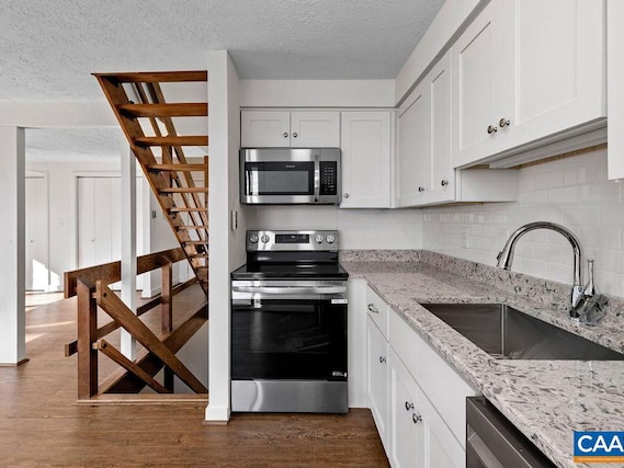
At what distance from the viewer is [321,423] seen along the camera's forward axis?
2406 mm

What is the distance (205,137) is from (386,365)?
6.30ft

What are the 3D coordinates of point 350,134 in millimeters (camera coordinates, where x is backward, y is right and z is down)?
(-2902, 279, -732)

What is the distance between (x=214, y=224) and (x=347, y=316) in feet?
3.27

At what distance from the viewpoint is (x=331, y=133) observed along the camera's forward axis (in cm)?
289

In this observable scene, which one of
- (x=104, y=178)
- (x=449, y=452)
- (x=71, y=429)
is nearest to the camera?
(x=449, y=452)

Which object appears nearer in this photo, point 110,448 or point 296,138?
point 110,448

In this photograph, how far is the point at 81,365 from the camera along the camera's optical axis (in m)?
2.69

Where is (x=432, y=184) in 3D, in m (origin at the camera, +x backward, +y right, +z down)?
(-2.19, 0.66, -0.27)

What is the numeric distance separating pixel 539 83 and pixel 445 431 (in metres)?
1.07

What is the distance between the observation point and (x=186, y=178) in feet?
11.9

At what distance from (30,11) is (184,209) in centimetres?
189

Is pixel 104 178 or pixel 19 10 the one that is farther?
pixel 104 178

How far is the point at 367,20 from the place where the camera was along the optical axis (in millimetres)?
2088

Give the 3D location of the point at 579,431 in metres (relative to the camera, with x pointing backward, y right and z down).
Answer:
(-0.68, 0.45, 0.33)

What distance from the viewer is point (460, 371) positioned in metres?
1.04

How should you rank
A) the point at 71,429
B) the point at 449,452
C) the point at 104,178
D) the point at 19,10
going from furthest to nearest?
1. the point at 104,178
2. the point at 71,429
3. the point at 19,10
4. the point at 449,452

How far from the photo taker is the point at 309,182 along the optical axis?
2.83 m

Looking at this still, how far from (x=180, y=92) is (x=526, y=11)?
307 centimetres

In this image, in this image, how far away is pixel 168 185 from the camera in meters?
3.41

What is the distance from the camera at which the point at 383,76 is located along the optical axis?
2.83 m

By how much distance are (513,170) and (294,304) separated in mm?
1399

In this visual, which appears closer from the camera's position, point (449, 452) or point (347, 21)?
point (449, 452)
